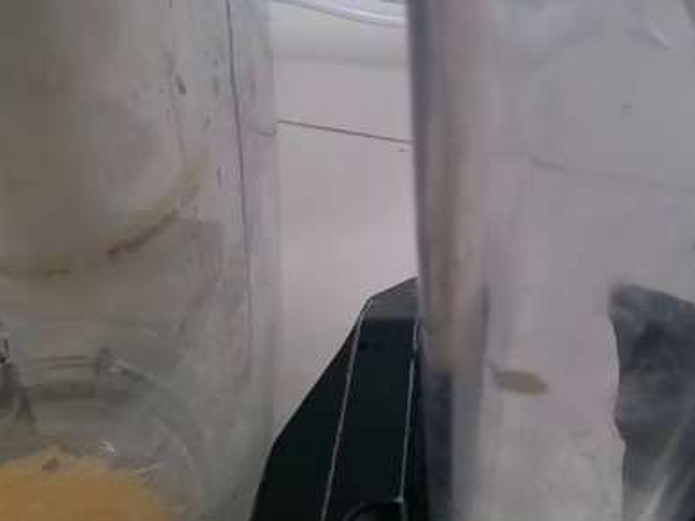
distance camera to point 274,520 (meters) ... 0.060
Euclidean point 359,483–point 380,359 (meters) ... 0.014
point 364,462 depth from viewpoint (meters) ... 0.063
range to point 359,483 (meters) ... 0.061
point 388,518 depth (meters) ... 0.061
point 380,359 distance from viewpoint (meters) ... 0.071
distance from point 388,518 to point 274,520 (meters) ... 0.010
